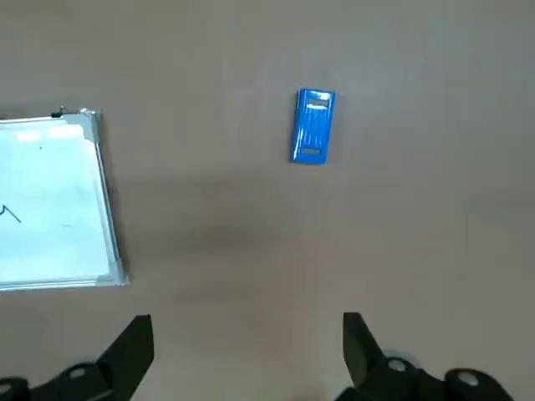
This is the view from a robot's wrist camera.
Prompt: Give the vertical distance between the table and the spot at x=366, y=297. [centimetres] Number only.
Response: 0.0

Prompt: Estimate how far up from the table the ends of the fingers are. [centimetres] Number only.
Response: 39.1

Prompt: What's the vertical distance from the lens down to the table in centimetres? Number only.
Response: 53.0

